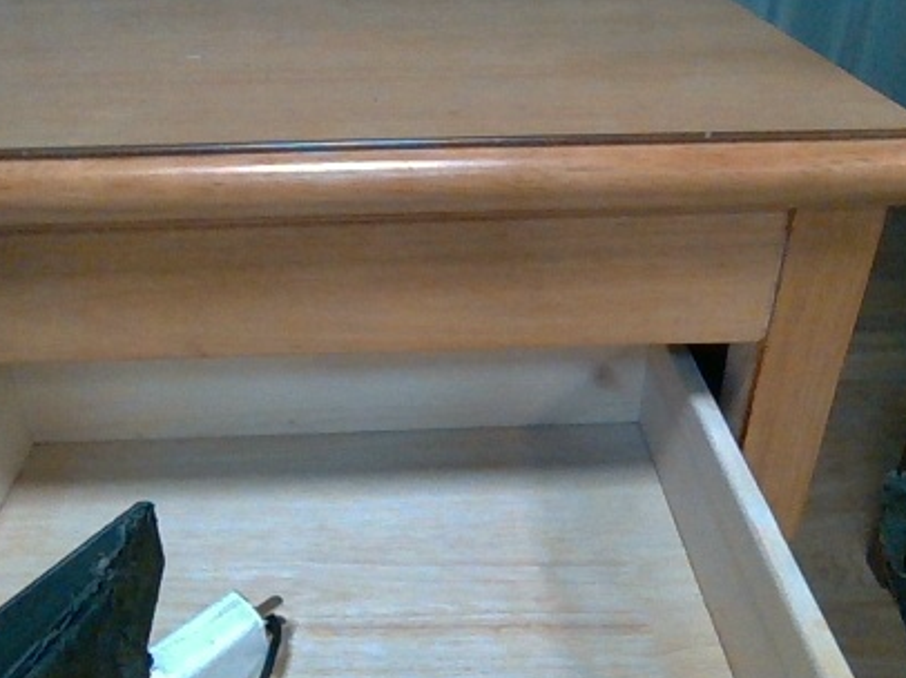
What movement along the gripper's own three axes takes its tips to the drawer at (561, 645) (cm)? 4.2 cm to the right / 22.0 cm down / 17.0 cm forward
